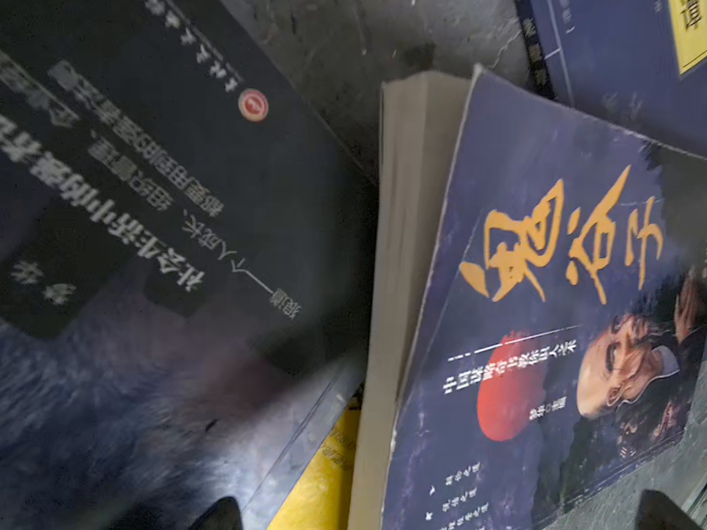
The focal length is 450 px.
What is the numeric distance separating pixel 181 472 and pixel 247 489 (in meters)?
0.016

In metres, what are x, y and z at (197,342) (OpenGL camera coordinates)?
(-0.032, -0.016, -0.106)

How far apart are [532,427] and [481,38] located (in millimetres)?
134

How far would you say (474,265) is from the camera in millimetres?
117

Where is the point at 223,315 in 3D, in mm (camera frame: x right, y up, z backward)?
(-27, -11, -108)

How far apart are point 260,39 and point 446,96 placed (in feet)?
0.183

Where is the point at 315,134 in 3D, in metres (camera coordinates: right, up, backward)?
(-0.008, 0.030, -0.115)

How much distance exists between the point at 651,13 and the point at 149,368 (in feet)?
0.757

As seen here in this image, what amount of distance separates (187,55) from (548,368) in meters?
0.136

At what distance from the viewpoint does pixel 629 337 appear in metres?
0.178

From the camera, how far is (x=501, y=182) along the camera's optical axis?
0.372 feet

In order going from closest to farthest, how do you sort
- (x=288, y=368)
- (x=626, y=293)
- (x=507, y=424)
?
(x=288, y=368) → (x=507, y=424) → (x=626, y=293)

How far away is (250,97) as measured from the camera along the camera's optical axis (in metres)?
0.108

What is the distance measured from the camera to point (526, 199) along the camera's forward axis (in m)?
0.122

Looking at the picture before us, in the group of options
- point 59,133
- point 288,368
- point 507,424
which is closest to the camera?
point 59,133

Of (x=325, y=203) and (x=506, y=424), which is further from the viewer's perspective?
(x=506, y=424)

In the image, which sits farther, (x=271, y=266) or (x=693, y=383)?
(x=693, y=383)

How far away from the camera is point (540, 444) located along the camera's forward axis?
0.159 m

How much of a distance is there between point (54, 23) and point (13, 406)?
6.4 cm

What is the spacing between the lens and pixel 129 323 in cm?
10.0

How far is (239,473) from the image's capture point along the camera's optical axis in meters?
0.112

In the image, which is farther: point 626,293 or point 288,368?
point 626,293

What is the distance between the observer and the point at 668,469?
27.7 centimetres
